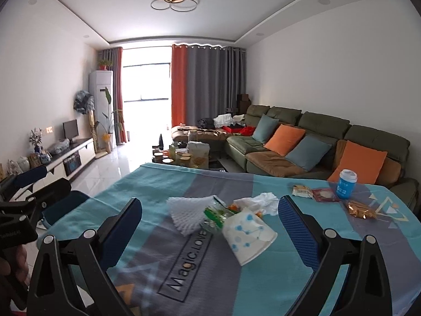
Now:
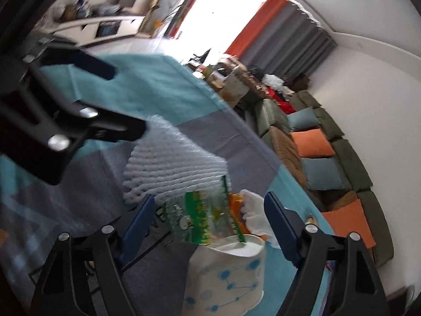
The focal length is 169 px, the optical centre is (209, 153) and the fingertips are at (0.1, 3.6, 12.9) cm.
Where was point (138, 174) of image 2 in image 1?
[181, 222]
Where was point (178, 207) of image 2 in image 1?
[205, 221]
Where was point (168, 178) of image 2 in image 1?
[195, 216]
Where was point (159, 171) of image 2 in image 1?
[189, 216]
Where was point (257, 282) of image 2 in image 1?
[262, 226]
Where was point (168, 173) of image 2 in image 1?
[193, 215]
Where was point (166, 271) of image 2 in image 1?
[221, 251]
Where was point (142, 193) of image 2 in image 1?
[188, 228]
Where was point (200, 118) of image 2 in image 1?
[190, 186]
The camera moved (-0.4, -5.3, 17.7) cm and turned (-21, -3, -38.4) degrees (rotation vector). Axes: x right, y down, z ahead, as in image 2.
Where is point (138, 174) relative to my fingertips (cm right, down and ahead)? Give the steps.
Match in image 1: (181, 222)
Lens distortion: small
Corrected for the turn = (181, 222) rotated by (21, 3, 38.4) degrees = (176, 134)
Disparity in y = 134 - 174 = -40 px
Pixels from centre = 134 - 153 = -19 px
Depth = (focal length × move down - pixels from centre × move ahead) / disparity = (169 × (-5.3) - (-19) × 17.7) / (-40) = (-895.7 - (-336.3)) / (-40) = -559.4 / (-40) = 14.0 cm
Right of the camera ≈ -6.4 cm
Down from the camera ≈ 1.9 cm
Offset = (right, down, depth) - fingertips = (-6.4, 1.9, 14.0) - (0.1, 3.6, 12.9) = (-6.5, -1.7, 1.1) cm
Between the fingers? no
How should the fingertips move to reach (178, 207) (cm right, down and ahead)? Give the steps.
Match in image 1: (205, 221)
Lens distortion: small
Corrected for the turn = (205, 221) rotated by (21, 3, 38.4) degrees = (194, 147)
Disparity in y = 147 - 207 = -60 px
Pixels from centre = 147 - 153 = -6 px
Depth = (focal length × move down - pixels from centre × move ahead) / disparity = (169 × (-5.3) - (-6) × 17.7) / (-60) = (-895.7 - (-106.2)) / (-60) = -789.5 / (-60) = 13.2 cm
Right of the camera ≈ -2.6 cm
Down from the camera ≈ 4.5 cm
Offset = (right, down, depth) - fingertips = (-2.6, 4.5, 13.2) - (0.1, 3.6, 12.9) = (-2.7, 0.9, 0.3) cm
Between the fingers? maybe
